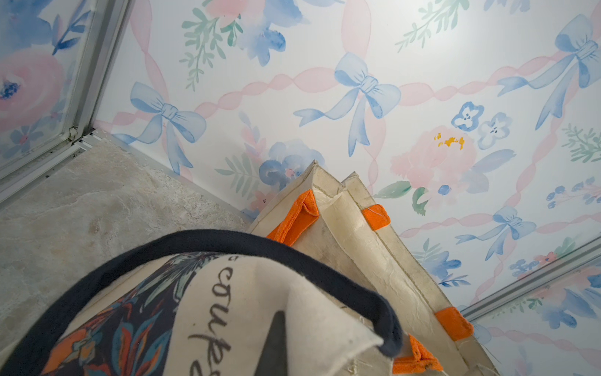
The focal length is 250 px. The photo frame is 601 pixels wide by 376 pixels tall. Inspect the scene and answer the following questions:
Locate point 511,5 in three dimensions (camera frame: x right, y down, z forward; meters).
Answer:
(0.354, -0.287, 0.427)

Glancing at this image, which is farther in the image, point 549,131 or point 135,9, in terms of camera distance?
point 549,131

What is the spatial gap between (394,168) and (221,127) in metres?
0.390

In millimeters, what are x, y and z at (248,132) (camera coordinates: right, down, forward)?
(-109, -107, 498)

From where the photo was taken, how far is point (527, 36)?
1.495 ft

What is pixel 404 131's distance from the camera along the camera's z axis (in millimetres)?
532

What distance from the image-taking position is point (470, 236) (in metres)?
0.713

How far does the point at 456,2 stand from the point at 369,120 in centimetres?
22.0

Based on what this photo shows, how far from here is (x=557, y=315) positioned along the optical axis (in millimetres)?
741

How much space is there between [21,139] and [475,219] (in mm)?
957

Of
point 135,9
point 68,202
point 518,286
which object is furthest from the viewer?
point 518,286

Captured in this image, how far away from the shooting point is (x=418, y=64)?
46.3cm

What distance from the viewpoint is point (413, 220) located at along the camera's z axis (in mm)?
665

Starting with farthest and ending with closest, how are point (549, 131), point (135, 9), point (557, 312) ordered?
point (557, 312) > point (549, 131) > point (135, 9)

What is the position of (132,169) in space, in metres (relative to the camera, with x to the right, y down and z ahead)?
(-0.310, -0.031, 0.436)

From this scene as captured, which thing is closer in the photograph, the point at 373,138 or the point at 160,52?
the point at 160,52

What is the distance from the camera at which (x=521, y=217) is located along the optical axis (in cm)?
68.9

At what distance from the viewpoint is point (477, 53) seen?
0.463m

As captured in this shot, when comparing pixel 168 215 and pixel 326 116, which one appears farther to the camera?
pixel 326 116

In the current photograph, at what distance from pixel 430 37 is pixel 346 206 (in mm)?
318

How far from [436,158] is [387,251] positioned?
11.06 inches

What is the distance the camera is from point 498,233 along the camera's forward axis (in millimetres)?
714

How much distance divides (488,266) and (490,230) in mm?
149
